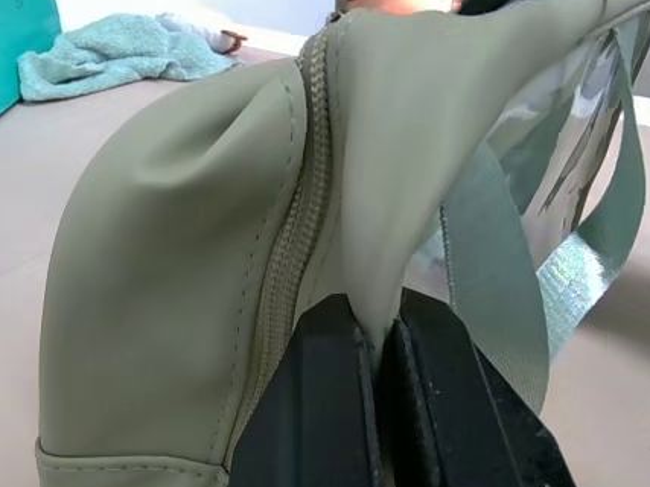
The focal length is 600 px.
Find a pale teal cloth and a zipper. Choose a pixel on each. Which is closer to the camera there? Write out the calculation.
Pale teal cloth: at (124, 49), depth ≈ 58.4 cm
Zipper: at (296, 239), depth ≈ 11.0 cm
Comparison: 11.0 < 58.4
Closer to the camera: zipper
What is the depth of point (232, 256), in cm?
11.3
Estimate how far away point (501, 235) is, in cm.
12.1
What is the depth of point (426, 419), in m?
0.066
